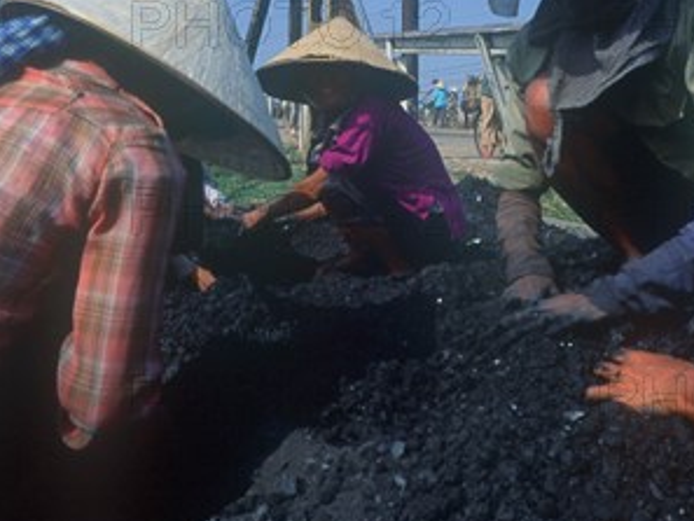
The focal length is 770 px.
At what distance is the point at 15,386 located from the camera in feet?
6.02

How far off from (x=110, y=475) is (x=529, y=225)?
166cm

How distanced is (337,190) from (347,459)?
1.98 meters

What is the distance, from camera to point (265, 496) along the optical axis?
1964 mm

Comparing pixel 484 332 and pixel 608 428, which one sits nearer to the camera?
pixel 608 428

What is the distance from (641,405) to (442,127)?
27.4 m

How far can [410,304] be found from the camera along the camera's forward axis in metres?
2.95

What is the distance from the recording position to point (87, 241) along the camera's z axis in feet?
5.28

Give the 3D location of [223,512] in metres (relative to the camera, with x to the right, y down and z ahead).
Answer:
(-0.31, 0.64, 1.96)

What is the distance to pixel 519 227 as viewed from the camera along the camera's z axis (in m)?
2.79

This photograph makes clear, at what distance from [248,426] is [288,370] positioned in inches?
11.4

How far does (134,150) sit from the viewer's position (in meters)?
1.59

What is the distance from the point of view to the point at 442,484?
178 cm

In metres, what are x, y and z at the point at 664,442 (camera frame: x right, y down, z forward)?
(0.71, 0.41, 1.71)

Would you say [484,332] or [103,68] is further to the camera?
[484,332]

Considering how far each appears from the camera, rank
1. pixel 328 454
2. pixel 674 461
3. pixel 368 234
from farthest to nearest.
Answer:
1. pixel 368 234
2. pixel 328 454
3. pixel 674 461

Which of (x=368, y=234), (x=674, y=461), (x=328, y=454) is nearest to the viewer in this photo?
(x=674, y=461)

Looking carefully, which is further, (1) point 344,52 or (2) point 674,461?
(1) point 344,52

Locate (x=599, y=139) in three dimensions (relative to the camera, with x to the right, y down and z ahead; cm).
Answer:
(84, -40, 256)

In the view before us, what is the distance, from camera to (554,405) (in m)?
1.90

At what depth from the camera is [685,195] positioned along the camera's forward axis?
2.65 meters

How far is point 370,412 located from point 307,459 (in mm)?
225

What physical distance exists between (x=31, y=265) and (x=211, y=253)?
2953mm
